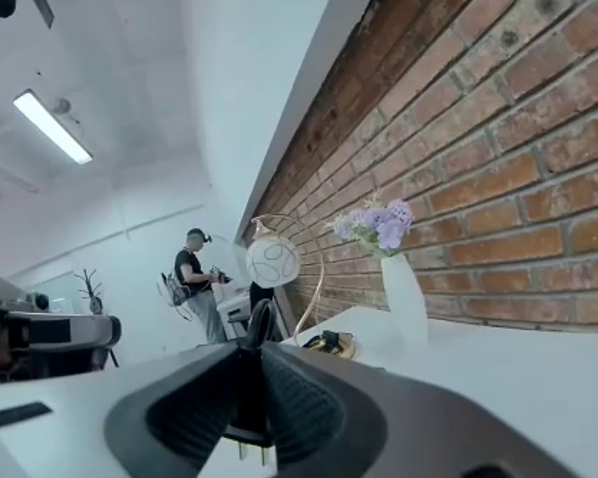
What depth would a depth sensor at the camera report for the surface at (x=55, y=253)? Round it.
The camera is 6ft from the surface at (x=55, y=253).

Quick one: depth of the surface at (x=210, y=332)? Round it.
7ft from the camera.

Is the surface at (x=178, y=211) nearer the camera than the surface at (x=228, y=313), or is it the reverse?
The surface at (x=228, y=313).

whats closer to the camera the surface at (x=76, y=174) or the surface at (x=49, y=300)
The surface at (x=49, y=300), by the look of it.

What distance is the surface at (x=82, y=197) from the camera at? Round it.
Roughly 7ft.

How far is the surface at (x=49, y=300) located from the surface at (x=82, y=197)? Round it.
approx 5ft

How far is the surface at (x=55, y=253) to the surface at (x=228, y=313)? Round it.
Estimated: 9ft.

Based on this photo, what's the distance between the surface at (x=76, y=174) and the surface at (x=178, y=211)? Round it.
approx 6ft

